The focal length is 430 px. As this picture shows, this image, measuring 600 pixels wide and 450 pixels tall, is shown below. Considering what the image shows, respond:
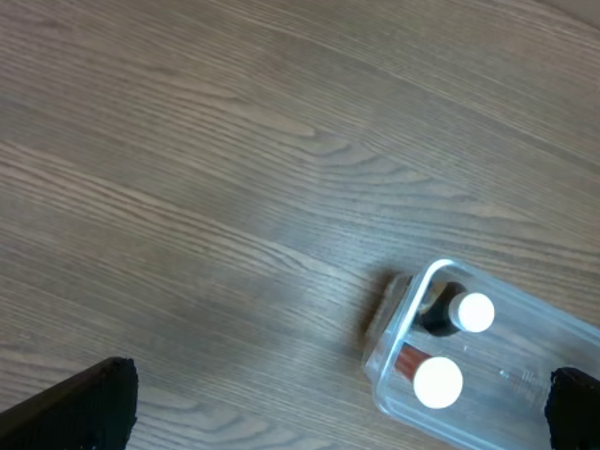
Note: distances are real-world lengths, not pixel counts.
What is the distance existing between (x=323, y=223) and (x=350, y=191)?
0.043 m

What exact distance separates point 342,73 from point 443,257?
21.9 cm

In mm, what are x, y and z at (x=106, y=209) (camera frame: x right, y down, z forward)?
(-175, -14, 411)

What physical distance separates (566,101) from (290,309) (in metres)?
0.392

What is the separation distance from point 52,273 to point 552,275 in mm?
498

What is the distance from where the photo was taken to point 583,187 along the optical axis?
1.512ft

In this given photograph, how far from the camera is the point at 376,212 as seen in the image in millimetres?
435

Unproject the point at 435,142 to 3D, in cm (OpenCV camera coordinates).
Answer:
(14.5, -8.8, 44.9)

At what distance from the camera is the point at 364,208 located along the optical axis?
1.423 feet

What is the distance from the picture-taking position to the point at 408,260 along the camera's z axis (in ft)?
1.418

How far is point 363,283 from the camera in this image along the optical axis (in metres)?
0.425

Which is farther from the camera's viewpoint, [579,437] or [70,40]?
[70,40]

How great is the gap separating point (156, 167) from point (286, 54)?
171 mm

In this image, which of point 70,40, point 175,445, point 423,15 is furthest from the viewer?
point 423,15

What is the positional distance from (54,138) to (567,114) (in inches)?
21.10

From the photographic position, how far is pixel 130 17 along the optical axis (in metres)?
0.432

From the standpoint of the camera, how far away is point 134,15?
1.420 feet

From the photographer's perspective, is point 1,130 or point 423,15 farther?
point 423,15

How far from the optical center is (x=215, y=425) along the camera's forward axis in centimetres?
39.9

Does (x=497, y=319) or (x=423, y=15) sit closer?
(x=497, y=319)

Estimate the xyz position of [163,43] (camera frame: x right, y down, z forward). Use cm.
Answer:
(-13.1, -17.7, 43.2)

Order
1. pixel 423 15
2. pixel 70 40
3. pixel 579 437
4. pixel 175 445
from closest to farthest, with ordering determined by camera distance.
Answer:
pixel 579 437, pixel 175 445, pixel 70 40, pixel 423 15

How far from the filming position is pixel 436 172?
1.460ft
